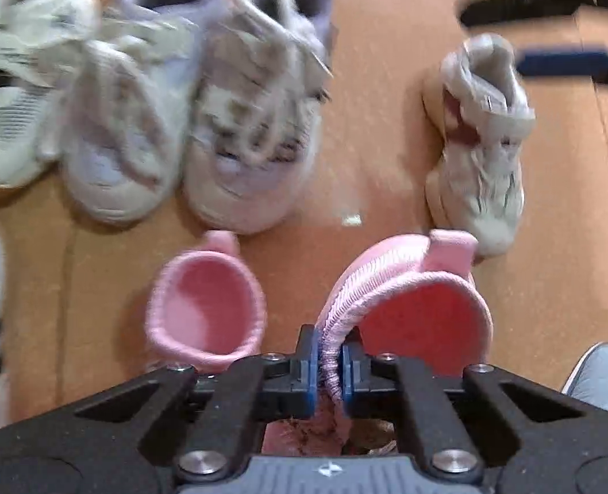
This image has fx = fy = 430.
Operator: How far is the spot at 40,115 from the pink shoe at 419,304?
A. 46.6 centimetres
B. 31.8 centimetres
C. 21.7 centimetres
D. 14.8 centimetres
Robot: C. 21.7 centimetres
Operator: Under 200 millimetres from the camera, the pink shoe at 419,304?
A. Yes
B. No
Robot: A. Yes
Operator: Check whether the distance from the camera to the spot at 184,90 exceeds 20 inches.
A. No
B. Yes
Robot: A. No
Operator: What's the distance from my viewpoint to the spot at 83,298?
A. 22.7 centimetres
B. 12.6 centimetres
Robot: A. 22.7 centimetres
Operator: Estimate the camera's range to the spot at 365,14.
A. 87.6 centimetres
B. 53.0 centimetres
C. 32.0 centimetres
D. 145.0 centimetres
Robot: C. 32.0 centimetres
